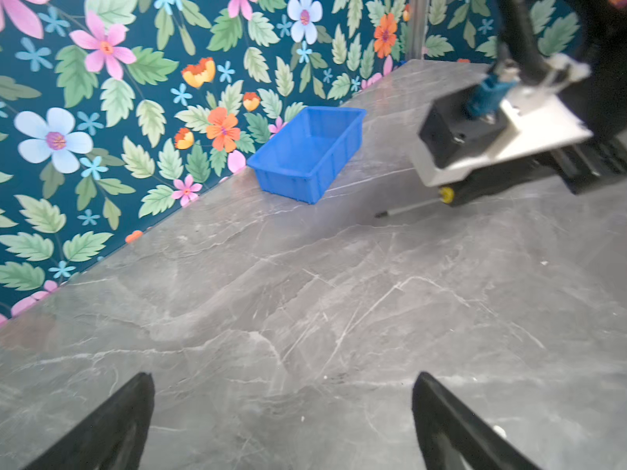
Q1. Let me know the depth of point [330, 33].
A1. 599 mm.

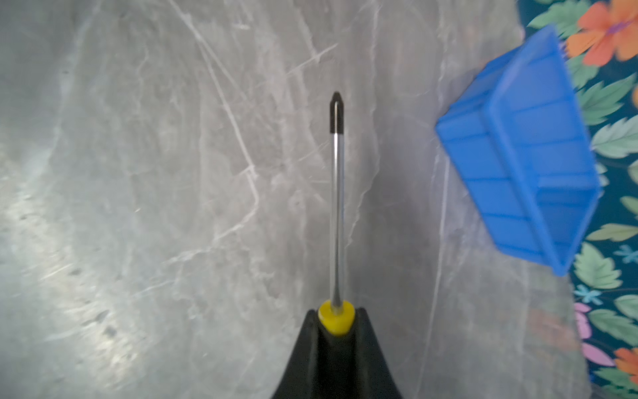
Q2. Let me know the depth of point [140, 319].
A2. 127 mm.

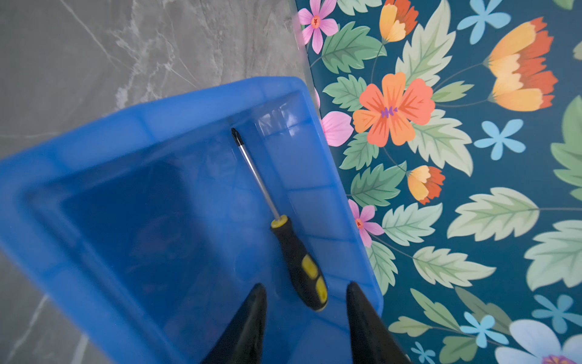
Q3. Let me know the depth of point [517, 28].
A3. 149 mm.

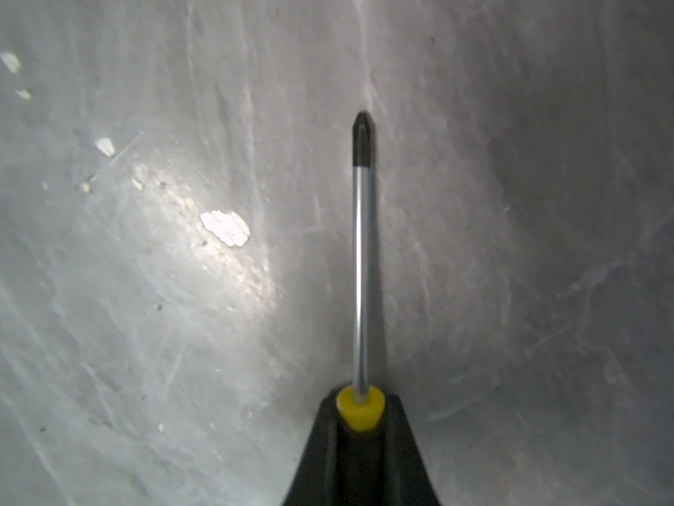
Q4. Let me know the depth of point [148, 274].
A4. 89 mm.

